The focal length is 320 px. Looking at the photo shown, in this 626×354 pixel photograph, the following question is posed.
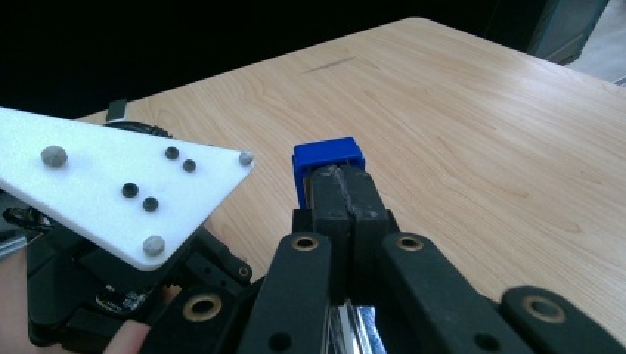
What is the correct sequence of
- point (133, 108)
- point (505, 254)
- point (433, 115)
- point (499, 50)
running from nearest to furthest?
point (505, 254) < point (433, 115) < point (133, 108) < point (499, 50)

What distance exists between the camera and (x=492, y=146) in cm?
31.2

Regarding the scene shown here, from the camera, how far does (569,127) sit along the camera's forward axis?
328mm

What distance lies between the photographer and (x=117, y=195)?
90 mm

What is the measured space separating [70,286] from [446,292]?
0.420ft

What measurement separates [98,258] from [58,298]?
2.2 centimetres

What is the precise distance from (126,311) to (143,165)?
60 millimetres

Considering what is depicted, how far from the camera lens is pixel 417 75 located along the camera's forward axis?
42.0 centimetres

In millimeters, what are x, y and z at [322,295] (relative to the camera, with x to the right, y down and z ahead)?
(2, 21, 55)

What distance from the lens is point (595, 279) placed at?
211 mm

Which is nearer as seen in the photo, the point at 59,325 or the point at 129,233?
the point at 129,233

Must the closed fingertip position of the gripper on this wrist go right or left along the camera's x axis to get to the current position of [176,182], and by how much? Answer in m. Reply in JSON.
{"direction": "left", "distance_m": 0.053}

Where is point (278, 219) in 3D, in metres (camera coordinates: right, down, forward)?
(-0.028, 0.035, 0.262)

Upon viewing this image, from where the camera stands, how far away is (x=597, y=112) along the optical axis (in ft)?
1.125

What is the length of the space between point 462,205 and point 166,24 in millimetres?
613

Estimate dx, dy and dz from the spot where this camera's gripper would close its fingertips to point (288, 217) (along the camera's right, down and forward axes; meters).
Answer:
(-0.028, 0.027, 0.150)

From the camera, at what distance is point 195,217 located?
0.331 feet

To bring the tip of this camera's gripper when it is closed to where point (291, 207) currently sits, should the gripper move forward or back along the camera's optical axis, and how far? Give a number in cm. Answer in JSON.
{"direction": "forward", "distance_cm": 15.8}

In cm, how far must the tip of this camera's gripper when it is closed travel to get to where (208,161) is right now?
4.8

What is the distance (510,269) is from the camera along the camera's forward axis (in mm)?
220

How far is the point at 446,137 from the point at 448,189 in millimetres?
74

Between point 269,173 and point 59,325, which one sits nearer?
point 59,325

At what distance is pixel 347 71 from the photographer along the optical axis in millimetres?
440

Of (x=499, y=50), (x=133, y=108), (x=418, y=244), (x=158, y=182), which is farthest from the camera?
(x=499, y=50)

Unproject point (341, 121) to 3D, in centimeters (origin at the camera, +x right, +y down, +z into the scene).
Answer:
(3.3, -6.1, 35.5)

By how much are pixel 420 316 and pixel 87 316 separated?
4.66 inches
